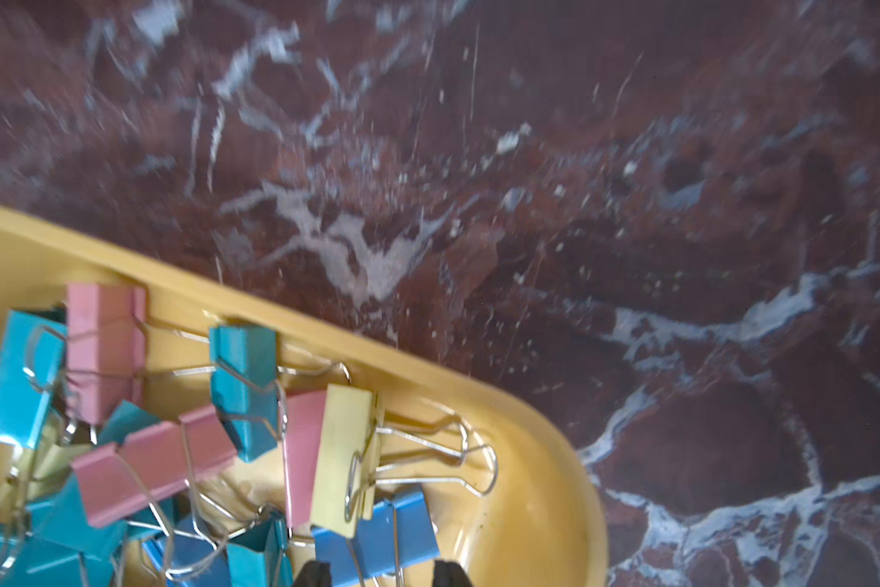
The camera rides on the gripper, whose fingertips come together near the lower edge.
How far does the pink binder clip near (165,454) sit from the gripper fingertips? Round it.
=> 0.10 m
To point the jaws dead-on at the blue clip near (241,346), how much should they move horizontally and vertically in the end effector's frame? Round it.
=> 0.06 m to the left, 0.02 m up
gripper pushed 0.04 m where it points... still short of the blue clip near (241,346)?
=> Yes
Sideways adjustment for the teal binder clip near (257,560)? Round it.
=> 0.05 m to the left
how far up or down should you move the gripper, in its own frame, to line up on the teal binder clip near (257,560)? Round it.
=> 0.05 m down
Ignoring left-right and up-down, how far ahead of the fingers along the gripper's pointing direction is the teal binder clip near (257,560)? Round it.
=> 0.04 m
